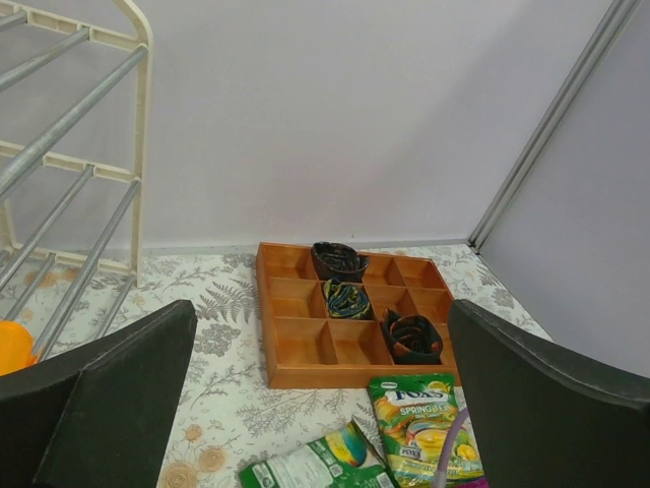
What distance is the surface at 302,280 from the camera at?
28 inches

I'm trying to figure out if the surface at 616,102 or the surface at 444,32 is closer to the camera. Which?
The surface at 444,32

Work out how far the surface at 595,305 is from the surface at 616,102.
15 inches

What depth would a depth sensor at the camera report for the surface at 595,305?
33 inches

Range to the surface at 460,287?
36 inches

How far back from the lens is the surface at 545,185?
37 inches

